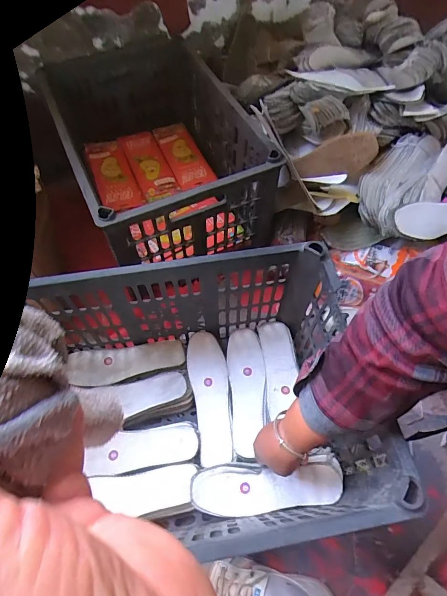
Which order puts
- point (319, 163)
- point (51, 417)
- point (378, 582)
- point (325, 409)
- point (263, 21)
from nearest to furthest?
point (51, 417) → point (325, 409) → point (378, 582) → point (319, 163) → point (263, 21)

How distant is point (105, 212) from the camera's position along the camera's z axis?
541mm

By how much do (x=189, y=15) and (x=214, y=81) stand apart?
34.7 cm

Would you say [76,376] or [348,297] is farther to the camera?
[348,297]

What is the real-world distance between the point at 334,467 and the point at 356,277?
36.7 centimetres

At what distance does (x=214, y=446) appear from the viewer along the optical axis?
0.585m

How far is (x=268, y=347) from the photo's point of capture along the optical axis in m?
0.659

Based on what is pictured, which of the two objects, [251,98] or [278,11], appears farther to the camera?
[278,11]

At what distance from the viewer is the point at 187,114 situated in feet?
3.147

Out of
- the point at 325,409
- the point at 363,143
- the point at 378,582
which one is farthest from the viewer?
the point at 363,143

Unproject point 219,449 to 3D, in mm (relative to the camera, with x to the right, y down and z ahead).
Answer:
(-7, 254, 584)

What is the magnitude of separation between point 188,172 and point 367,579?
890mm

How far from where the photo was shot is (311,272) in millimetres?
524

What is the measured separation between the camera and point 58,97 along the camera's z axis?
2.890 ft

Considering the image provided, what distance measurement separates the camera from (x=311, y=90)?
0.705 metres

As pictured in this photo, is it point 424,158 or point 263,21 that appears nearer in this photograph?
point 424,158

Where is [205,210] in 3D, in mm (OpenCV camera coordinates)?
(-33, -157, 626)

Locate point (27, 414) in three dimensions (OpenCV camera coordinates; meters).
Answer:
(-0.071, 0.042, 0.126)

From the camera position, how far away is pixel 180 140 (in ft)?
3.135

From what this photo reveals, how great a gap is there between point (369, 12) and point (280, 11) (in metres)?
0.496

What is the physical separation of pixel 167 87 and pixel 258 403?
0.821m

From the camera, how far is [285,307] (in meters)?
0.637

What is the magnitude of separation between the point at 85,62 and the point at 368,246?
794mm
